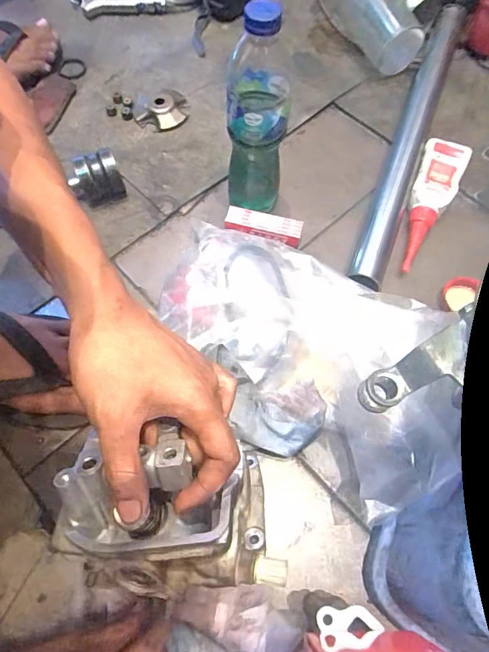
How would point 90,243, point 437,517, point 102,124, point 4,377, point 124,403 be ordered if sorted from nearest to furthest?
1. point 124,403
2. point 90,243
3. point 437,517
4. point 4,377
5. point 102,124

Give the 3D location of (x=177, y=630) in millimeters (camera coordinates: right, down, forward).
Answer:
(-53, 242, 333)

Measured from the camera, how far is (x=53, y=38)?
0.65 m

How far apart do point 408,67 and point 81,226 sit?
61.0 cm

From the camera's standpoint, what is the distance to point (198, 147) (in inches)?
22.78

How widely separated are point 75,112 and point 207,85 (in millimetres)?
199

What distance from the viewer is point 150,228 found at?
52.3 cm

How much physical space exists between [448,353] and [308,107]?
0.51m

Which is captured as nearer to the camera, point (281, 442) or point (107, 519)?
point (107, 519)

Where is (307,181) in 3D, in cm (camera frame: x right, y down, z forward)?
(8.7, -19.9, 57.7)

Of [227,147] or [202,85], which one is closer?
[227,147]

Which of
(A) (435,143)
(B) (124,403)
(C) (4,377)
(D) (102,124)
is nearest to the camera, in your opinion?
(B) (124,403)

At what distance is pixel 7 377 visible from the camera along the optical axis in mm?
384

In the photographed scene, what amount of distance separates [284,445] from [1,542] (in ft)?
0.87

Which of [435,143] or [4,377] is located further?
[435,143]

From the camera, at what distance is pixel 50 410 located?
1.296 feet

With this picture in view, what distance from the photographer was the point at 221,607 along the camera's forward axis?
343 millimetres

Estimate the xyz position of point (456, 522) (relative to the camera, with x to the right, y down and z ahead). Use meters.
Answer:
(0.144, 0.134, 0.285)

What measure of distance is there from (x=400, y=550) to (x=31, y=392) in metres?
0.35

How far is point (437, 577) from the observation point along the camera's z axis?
28.2 cm

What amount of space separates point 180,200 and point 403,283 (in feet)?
0.97

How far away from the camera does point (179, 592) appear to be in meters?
0.26

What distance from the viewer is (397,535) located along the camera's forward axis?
0.35 m
